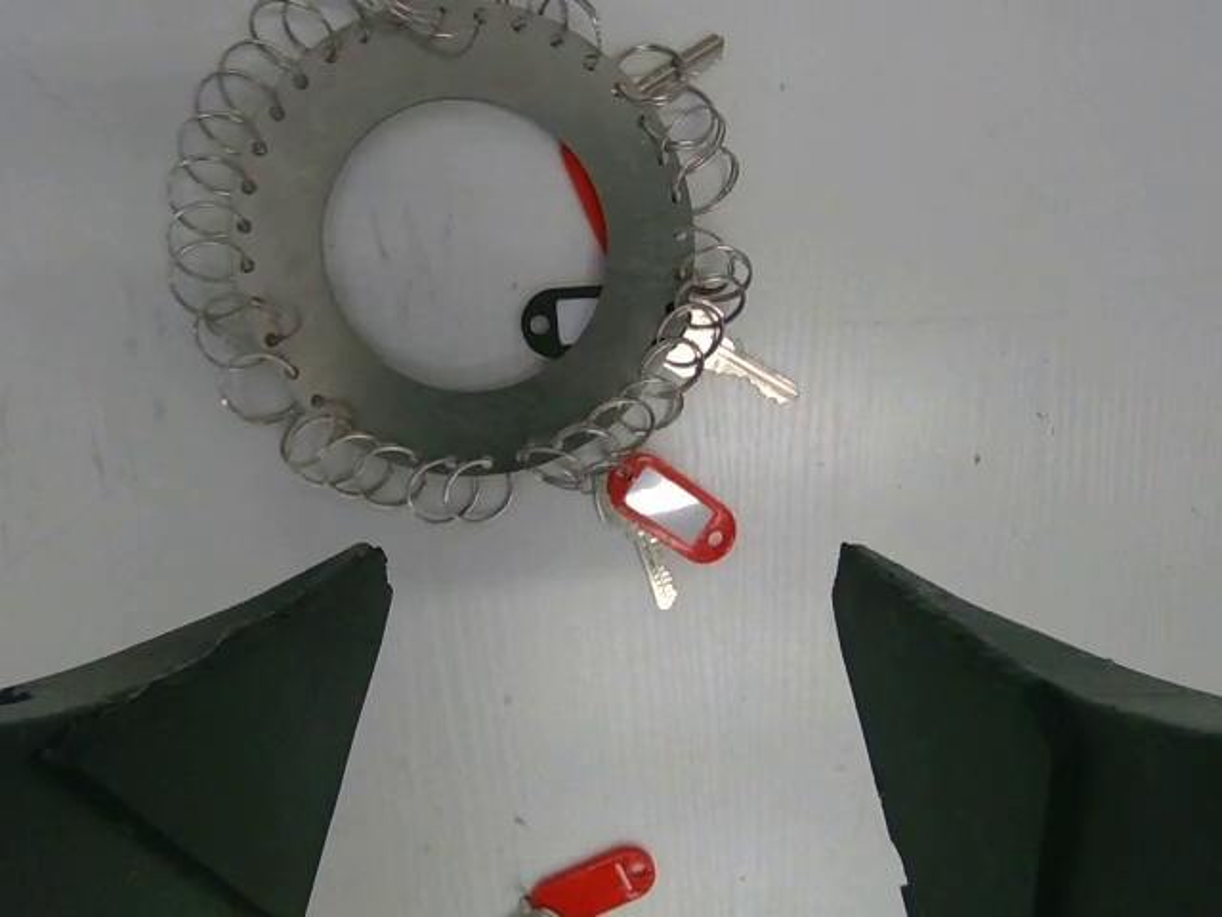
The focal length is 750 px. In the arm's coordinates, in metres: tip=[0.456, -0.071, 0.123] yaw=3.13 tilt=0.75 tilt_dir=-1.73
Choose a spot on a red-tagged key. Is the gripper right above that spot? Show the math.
Red-tagged key: at (652, 495)
Where the gripper would land: (577, 479)
Gap right in the picture ~ 0.025 m
Gap up in the picture ~ -0.006 m
Picture right, in the arm's axes = (cos(yaw), sin(yaw)) = (cos(3.13), sin(3.13)) = (-1.000, 0.012)
Picture up, in the arm's axes = (-sin(yaw), cos(yaw)) = (-0.012, -1.000)
Move = gap right * picture right + gap up * picture up = 0.025 * (-1.000, 0.012) + (-0.006) * (-0.012, -1.000) = (-0.025, 0.006) m
New position = tip + move = (0.456, -0.071) + (-0.025, 0.006) = (0.431, -0.065) m
Distance to move = sqrt((-0.025)**2 + 0.006**2) = 0.026 m
Lined up (within 0.02 m)? 0.026 >= 0.02, so no
